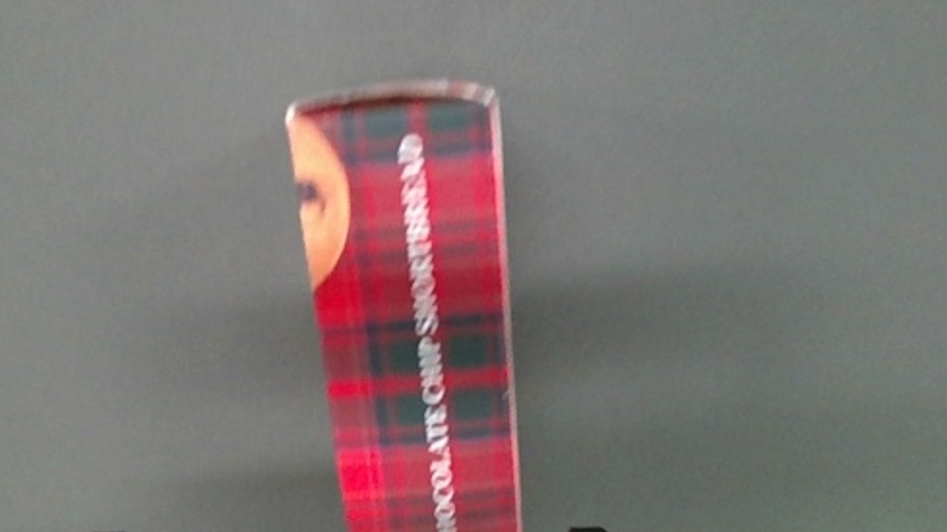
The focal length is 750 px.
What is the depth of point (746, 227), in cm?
25.8
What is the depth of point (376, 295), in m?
0.17
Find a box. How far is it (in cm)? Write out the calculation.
Pixel: (411, 397)
Opposite edges: (332, 421), (516, 411)
Apparent size = sqrt((516 - 332)**2 + (421 - 411)**2) = 184 px
True size ~ 4.3 cm
Depth = focal length * true size / apparent size = 750 * 4.3 / 184 = 17.5 cm
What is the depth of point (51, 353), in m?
0.27
